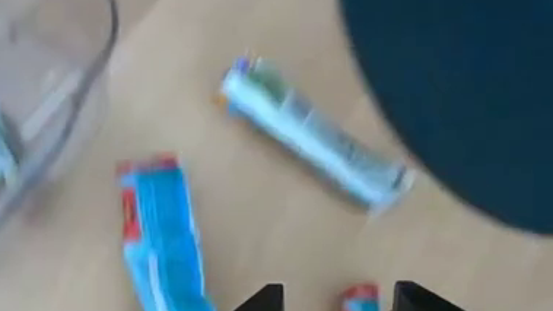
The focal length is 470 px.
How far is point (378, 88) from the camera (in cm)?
33.1
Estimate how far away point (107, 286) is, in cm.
27.4
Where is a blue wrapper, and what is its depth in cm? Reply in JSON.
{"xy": [161, 235], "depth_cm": 26.0}
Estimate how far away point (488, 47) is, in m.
0.361
